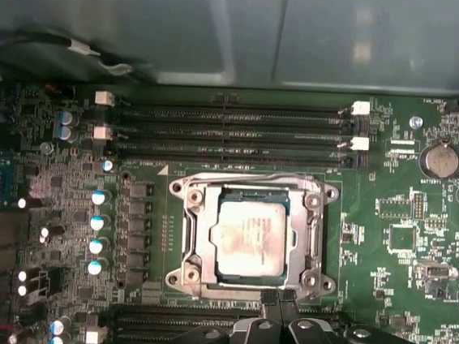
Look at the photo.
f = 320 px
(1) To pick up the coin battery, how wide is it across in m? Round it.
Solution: Somewhere near 0.02 meters.
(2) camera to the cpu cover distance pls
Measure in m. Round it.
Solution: Its depth is about 0.19 meters.
